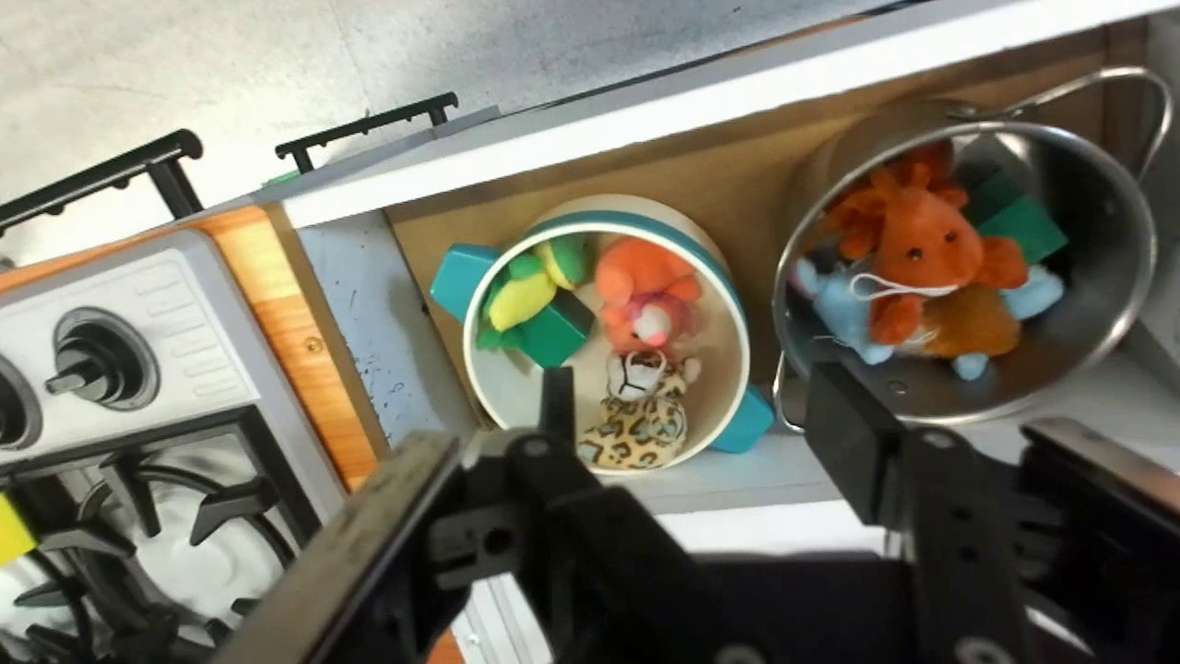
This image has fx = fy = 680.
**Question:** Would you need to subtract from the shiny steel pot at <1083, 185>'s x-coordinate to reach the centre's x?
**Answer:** Yes

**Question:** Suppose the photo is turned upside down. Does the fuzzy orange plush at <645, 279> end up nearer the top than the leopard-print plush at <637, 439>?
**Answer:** No

